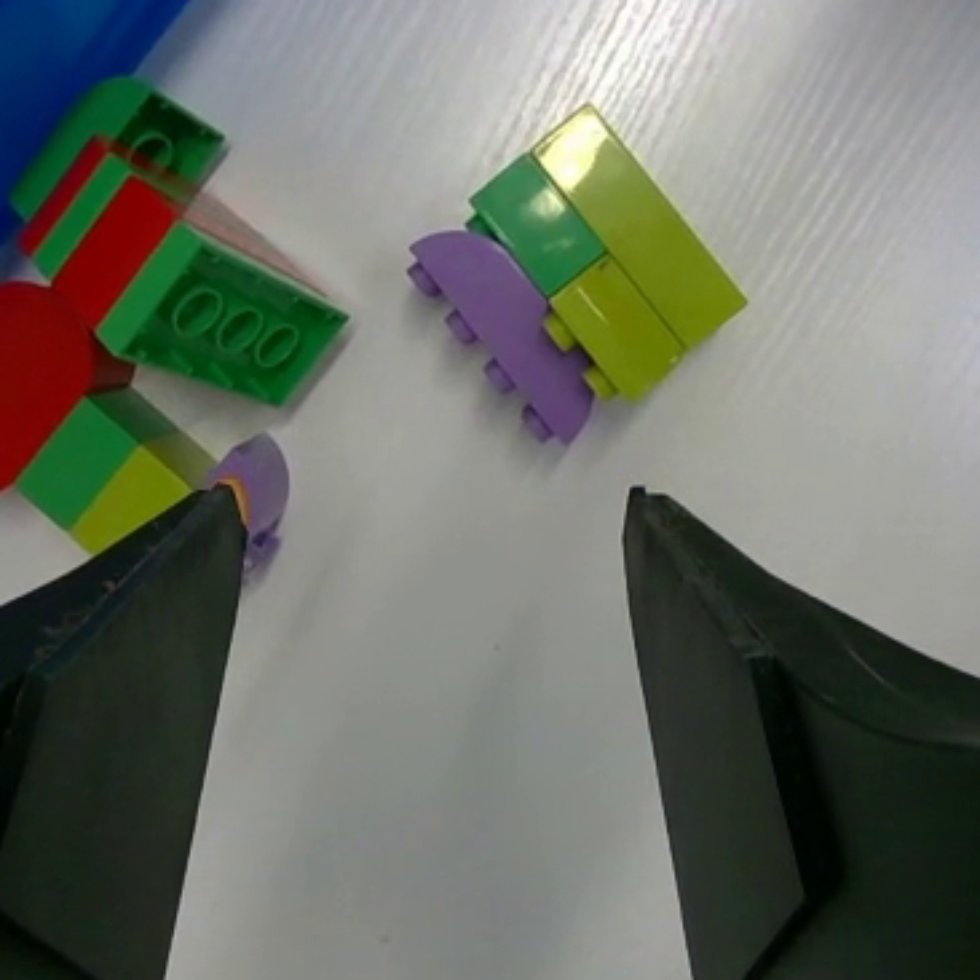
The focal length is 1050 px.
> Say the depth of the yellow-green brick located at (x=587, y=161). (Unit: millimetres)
Seen from the camera, the yellow-green brick located at (x=587, y=161) lies at a depth of 257 millimetres.
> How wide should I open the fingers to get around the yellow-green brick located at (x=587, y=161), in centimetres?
The real-world width of the yellow-green brick located at (x=587, y=161) is close to 1.9 centimetres.
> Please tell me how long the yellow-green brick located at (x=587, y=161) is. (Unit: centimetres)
The overall length of the yellow-green brick located at (x=587, y=161) works out to 6.2 centimetres.
